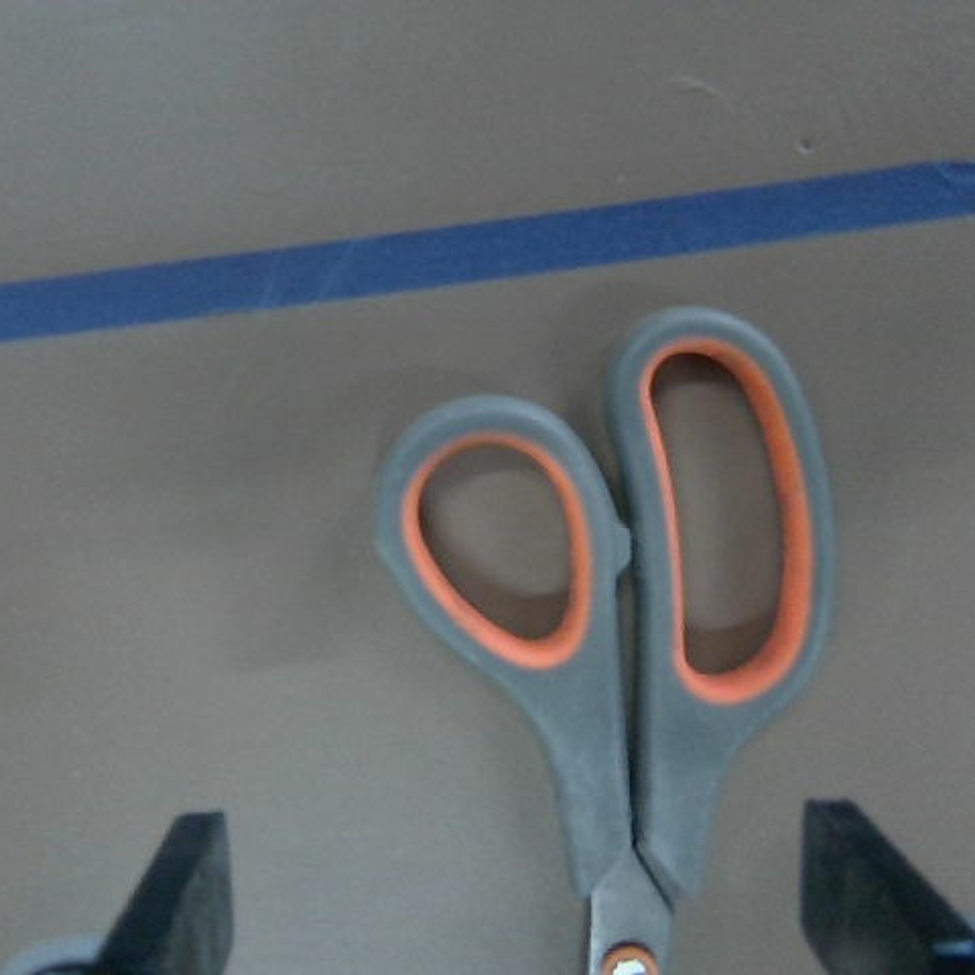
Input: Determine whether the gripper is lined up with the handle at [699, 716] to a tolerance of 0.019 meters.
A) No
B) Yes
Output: A
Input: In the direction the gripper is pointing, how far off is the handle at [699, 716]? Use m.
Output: 0.009 meters
